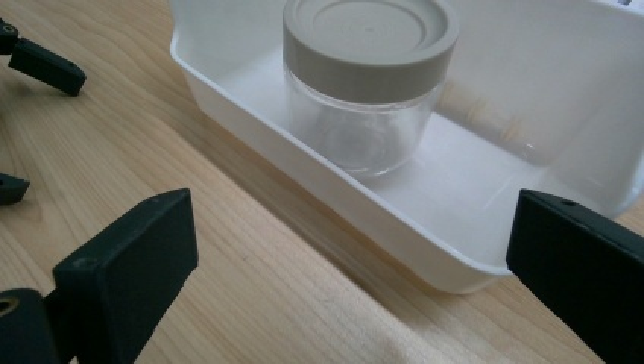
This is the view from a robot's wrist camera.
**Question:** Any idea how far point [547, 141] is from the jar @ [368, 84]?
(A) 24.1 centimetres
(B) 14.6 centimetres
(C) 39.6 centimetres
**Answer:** (B) 14.6 centimetres

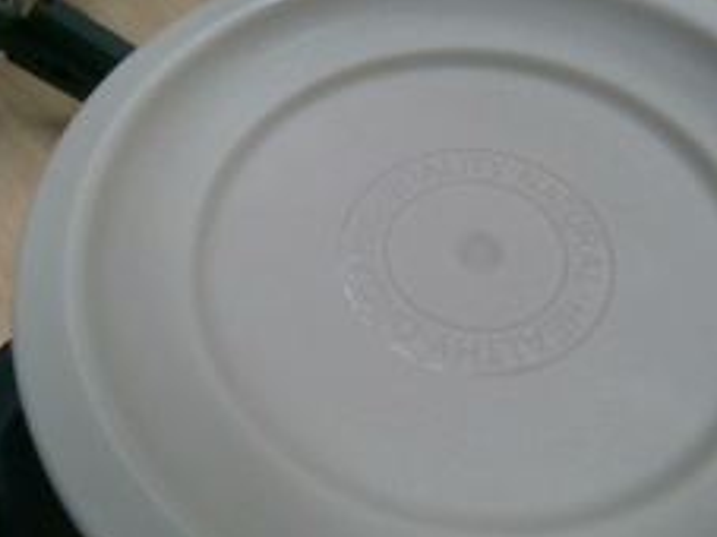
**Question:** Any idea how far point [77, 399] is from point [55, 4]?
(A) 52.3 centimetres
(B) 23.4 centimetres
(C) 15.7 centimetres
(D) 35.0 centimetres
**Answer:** (C) 15.7 centimetres

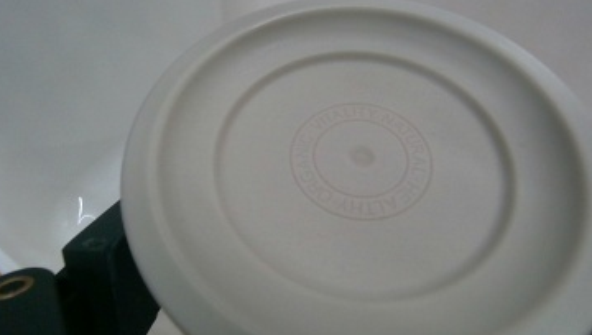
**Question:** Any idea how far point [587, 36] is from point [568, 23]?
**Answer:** 0.7 centimetres

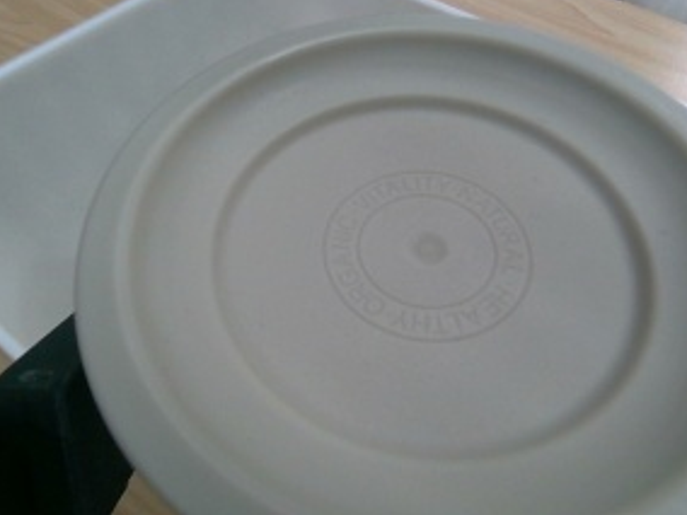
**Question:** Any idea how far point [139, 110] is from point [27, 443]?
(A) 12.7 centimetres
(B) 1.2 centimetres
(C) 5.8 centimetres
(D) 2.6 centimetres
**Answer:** (A) 12.7 centimetres

